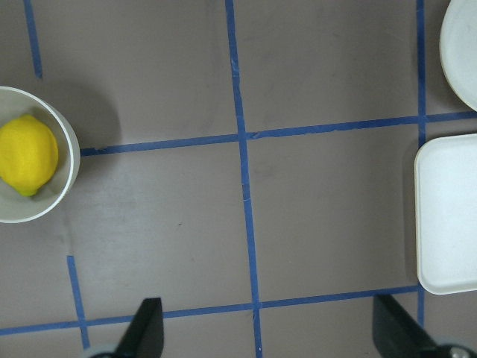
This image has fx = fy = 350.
1. If I'm the end effector, what's the offset to the bowl at (17,102) from my fingertips?
Left by 281 millimetres / up by 121 millimetres / forward by 270 millimetres.
2. How much do I need to move up or down, in my own frame, to center the gripper on the lemon?
Up by 68 millimetres.
3. Is the gripper going to be short of the lemon even after moving 200 millimetres in the direction it points?
Yes.
4. Identify whether the lemon is left or right of the gripper in the image.
Left.
